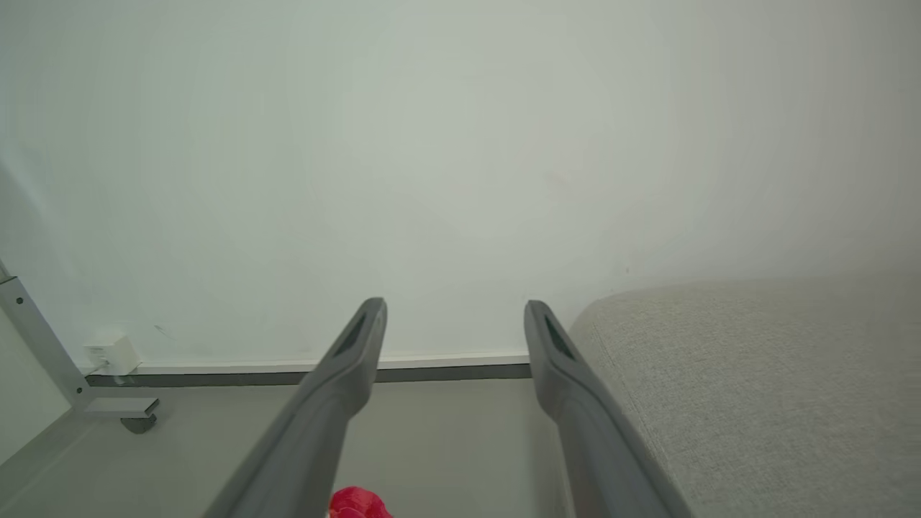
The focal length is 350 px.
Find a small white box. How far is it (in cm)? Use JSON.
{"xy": [111, 353], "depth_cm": 77.7}
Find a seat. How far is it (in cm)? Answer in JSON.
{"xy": [756, 374], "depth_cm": 27.0}
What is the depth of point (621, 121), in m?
0.543
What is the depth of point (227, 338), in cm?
79.1
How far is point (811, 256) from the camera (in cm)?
61.6
